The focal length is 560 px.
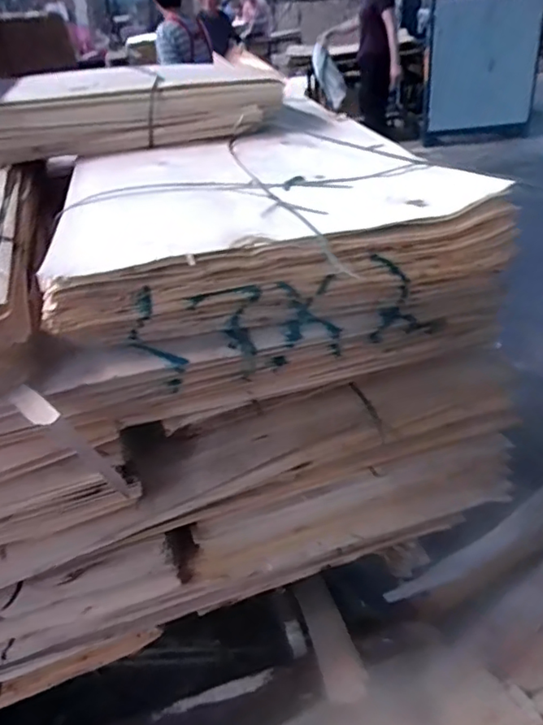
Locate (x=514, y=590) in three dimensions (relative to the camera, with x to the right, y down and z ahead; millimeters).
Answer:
(635, 595, 1447)

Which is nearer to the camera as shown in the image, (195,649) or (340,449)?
(340,449)

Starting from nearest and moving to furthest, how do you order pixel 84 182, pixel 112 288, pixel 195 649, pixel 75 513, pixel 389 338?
1. pixel 112 288
2. pixel 75 513
3. pixel 389 338
4. pixel 84 182
5. pixel 195 649

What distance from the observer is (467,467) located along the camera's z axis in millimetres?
1099

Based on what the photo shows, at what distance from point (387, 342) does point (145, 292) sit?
38.6 cm

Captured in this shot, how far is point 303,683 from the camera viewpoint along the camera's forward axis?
1.194 metres

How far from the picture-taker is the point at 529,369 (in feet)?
7.498

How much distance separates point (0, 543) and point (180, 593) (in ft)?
1.126

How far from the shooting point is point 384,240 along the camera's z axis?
76.3 centimetres

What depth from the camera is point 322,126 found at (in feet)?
4.266

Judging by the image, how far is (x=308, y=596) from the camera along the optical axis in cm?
134.7

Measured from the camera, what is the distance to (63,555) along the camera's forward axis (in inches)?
32.85

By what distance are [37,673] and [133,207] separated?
830 mm

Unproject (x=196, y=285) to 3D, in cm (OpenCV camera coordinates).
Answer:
(-9.9, -10.1, 74.4)

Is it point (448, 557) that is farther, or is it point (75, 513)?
point (448, 557)

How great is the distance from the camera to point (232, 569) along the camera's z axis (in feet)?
3.269

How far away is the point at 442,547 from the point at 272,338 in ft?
3.650

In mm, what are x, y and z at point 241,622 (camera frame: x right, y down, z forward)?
(-79, 679, 1444)

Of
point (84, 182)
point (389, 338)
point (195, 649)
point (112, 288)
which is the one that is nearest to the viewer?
point (112, 288)

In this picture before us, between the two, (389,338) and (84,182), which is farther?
(84,182)

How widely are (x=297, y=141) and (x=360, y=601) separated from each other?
114.4 centimetres

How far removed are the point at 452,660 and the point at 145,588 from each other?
75.3 cm

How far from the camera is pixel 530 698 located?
47.63 inches
